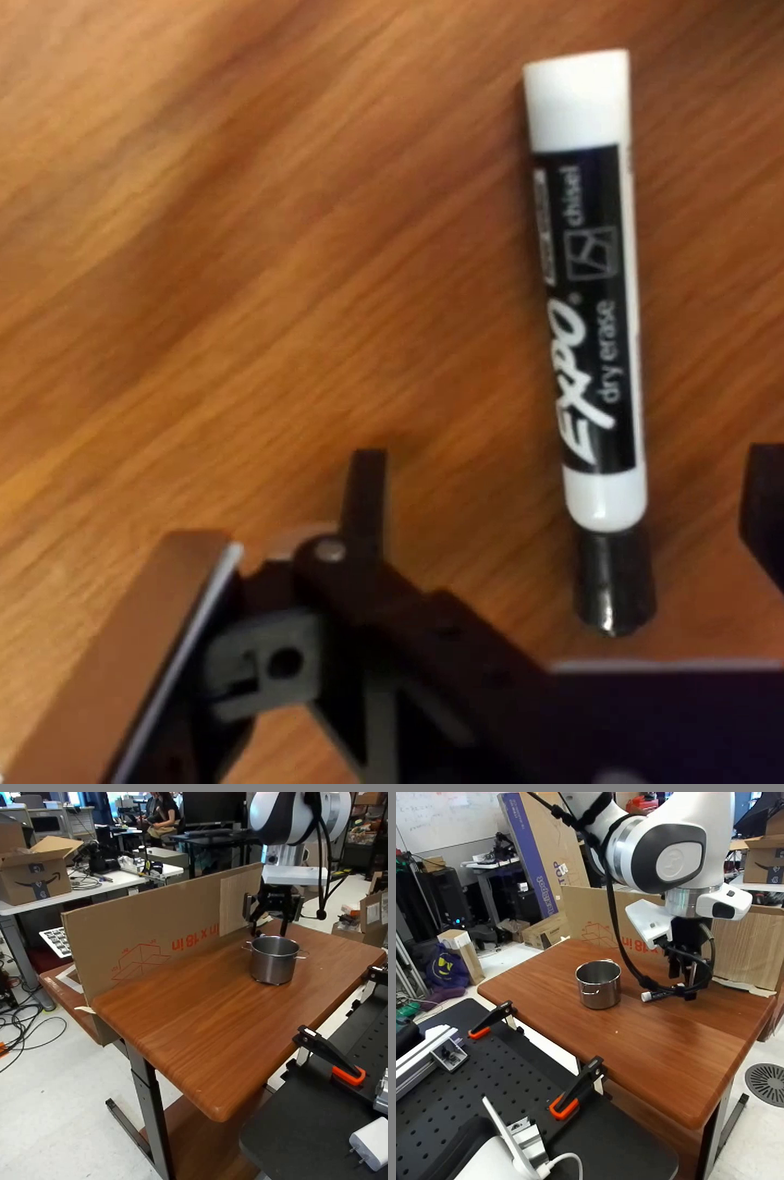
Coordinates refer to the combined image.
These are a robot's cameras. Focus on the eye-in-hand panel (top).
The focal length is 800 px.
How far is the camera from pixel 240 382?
0.161 metres

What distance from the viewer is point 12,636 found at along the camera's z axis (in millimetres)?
180

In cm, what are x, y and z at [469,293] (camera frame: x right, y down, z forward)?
(1.5, -1.9, 15.6)

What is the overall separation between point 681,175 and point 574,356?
4.2 centimetres

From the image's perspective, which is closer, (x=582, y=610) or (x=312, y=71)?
(x=312, y=71)

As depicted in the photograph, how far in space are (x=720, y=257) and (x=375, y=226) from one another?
0.222 feet

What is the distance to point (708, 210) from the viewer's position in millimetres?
151

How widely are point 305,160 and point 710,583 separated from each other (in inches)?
5.03

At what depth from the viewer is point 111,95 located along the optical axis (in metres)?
0.143

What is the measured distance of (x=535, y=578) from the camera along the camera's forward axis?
177 millimetres

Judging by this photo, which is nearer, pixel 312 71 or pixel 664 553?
pixel 312 71

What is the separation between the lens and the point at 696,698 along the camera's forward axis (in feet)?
0.296

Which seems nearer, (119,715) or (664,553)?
(119,715)

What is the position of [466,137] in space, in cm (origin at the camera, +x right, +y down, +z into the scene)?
(1.4, -4.7, 14.6)

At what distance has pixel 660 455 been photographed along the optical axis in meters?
0.168

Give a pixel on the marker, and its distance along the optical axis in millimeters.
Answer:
[594,327], 139 millimeters

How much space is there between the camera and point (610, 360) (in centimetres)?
14.1

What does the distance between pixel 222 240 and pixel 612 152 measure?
0.236 ft
